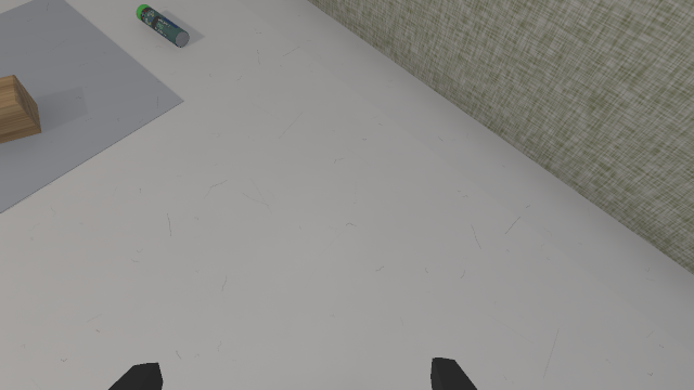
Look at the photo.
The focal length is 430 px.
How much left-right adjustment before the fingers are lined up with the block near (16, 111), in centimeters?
Left: 26 cm.
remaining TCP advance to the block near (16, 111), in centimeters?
30 cm.
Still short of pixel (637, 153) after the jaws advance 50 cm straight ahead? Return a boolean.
False
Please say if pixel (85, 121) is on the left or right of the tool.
Left.
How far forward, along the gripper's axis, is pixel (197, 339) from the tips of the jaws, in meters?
0.18 m.
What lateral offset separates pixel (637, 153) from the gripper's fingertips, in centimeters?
Right: 24 cm.
